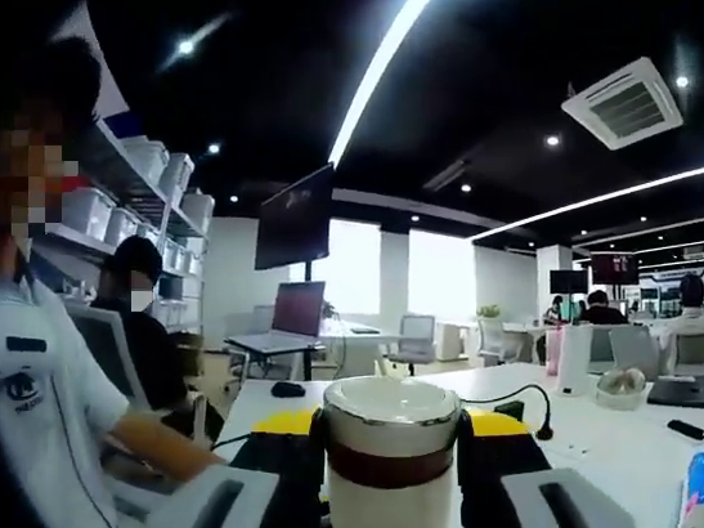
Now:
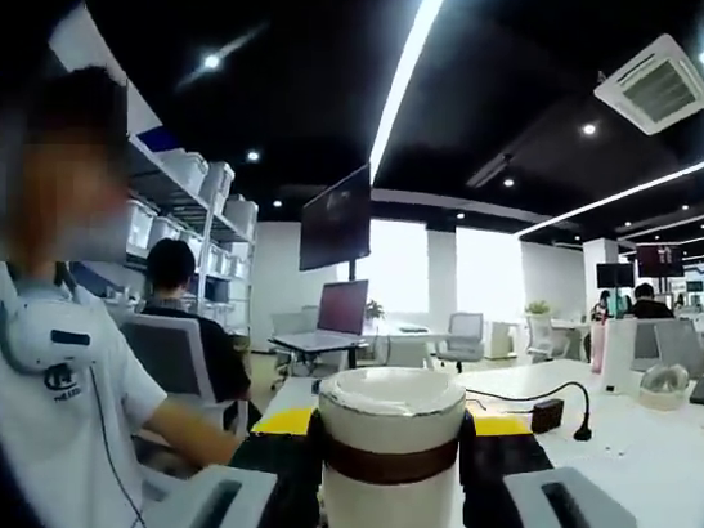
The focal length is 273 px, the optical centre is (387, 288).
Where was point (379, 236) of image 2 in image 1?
[335, 236]
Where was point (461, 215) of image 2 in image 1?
[416, 218]
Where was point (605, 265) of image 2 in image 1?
[559, 272]
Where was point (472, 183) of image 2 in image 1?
[429, 187]
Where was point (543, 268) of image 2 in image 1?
[496, 273]
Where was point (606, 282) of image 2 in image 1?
[559, 288]
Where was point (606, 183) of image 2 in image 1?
[564, 193]
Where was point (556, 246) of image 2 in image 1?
[509, 251]
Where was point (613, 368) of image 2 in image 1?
[569, 371]
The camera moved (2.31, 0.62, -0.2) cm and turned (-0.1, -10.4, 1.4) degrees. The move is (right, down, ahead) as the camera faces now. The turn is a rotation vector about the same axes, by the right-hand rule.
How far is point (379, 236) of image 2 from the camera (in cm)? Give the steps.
Same point in image 1: (335, 236)
Lens distortion: small
Without the rotation = (335, 236) rotated by (0.1, 10.4, -1.4) degrees = (384, 237)
Disparity in x = 384 - 379 = 5 px, too small to triangulate
Depth by eye ~ 499.1 cm
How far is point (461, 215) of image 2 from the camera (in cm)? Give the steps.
Same point in image 1: (416, 218)
Lens distortion: small
Without the rotation = (416, 218) rotated by (0.1, 10.4, -1.4) degrees = (466, 214)
Disparity in x = 466 - 461 = 5 px, too small to triangulate
Depth by eye ~ 524.1 cm
